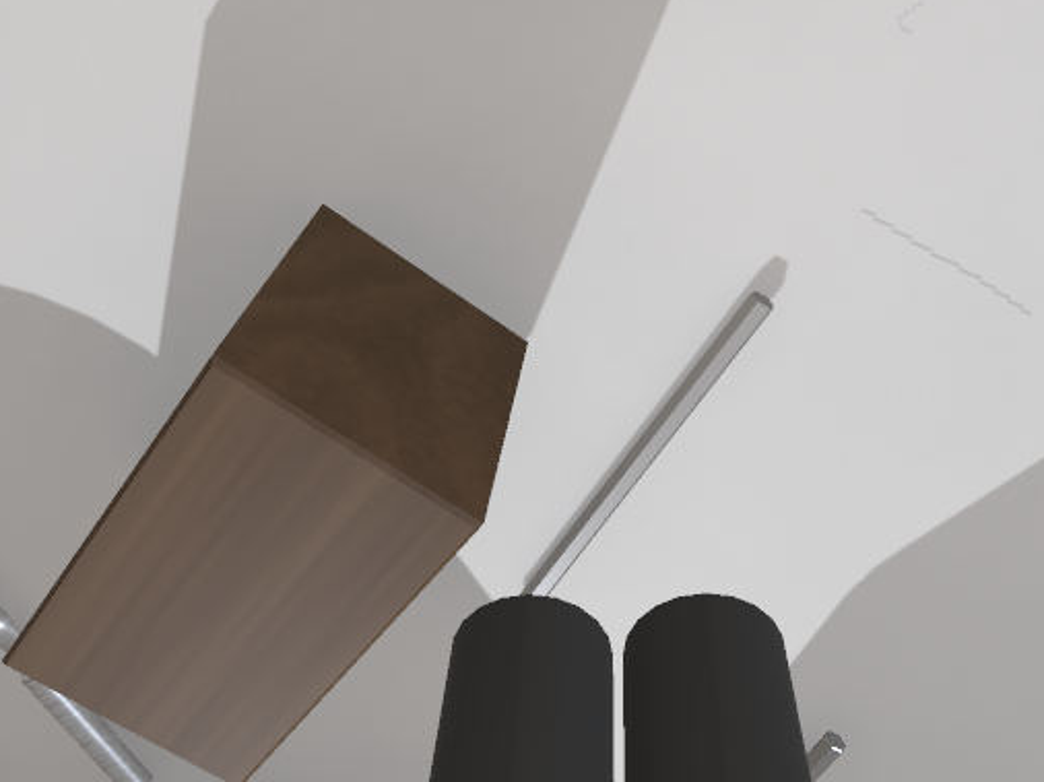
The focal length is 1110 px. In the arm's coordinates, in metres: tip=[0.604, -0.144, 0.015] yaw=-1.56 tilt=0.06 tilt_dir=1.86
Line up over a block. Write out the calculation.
Block: at (283, 506)
Where the gripper would land: (640, 322)
Offset right in the picture ≈ -0.036 m
Offset up in the picture ≈ -0.001 m
Picture right, in the arm's axes = (cos(yaw), sin(yaw)) = (cos(-1.56), sin(-1.56)) = (0.011, -1.000)
Picture up, in the arm's axes = (-sin(yaw), cos(yaw)) = (1.000, 0.011)
Move = offset right × picture right + offset up × picture up = -0.036 × (0.011, -1.000) + (-0.001) × (1.000, 0.011) = (-0.001, 0.036) m
Goal = tip + move = (0.604, -0.144) + (-0.001, 0.036) = (0.603, -0.108) m
Length of the move = √((-0.001)² + 0.036²) = 0.036 m
Lined up before moving (within 0.02 m)? 0.036 ≥ 0.02, so no
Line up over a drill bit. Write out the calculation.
Drill bit: at (3, 634)
Where the gripper would land: (640, 322)
Offset right in the picture ≈ -0.104 m
Offset up in the picture ≈ -0.059 m
Picture right, in the arm's axes = (cos(yaw), sin(yaw)) = (cos(-1.56), sin(-1.56)) = (0.011, -1.000)
Picture up, in the arm's axes = (-sin(yaw), cos(yaw)) = (1.000, 0.011)
Move = offset right × picture right + offset up × picture up = -0.104 × (0.011, -1.000) + (-0.059) × (1.000, 0.011) = (-0.060, 0.103) m
Goal = tip + move = (0.604, -0.144) + (-0.060, 0.103) = (0.544, -0.041) m
Length of the move = √((-0.060)² + 0.103²) = 0.119 m
Lined up before moving (within 0.02 m)? 0.119 ≥ 0.02, so no
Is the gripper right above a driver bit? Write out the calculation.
Driver bit: at (653, 442)
Where the gripper would land: (640, 322)
Offset right in the picture ≈ 0.002 m
Offset up in the picture ≈ -0.017 m
Picture right, in the arm's axes = (cos(yaw), sin(yaw)) = (cos(-1.56), sin(-1.56)) = (0.011, -1.000)
Picture up, in the arm's axes = (-sin(yaw), cos(yaw)) = (1.000, 0.011)
Move = offset right × picture right + offset up × picture up = 0.002 × (0.011, -1.000) + (-0.017) × (1.000, 0.011) = (-0.017, -0.002) m
Goal = tip + move = (0.604, -0.144) + (-0.017, -0.002) = (0.587, -0.146) m
Length of the move = √((-0.017)² + (-0.002)²) = 0.017 m
Lined up (within 0.02 m)? 0.017 < 0.02, so yes
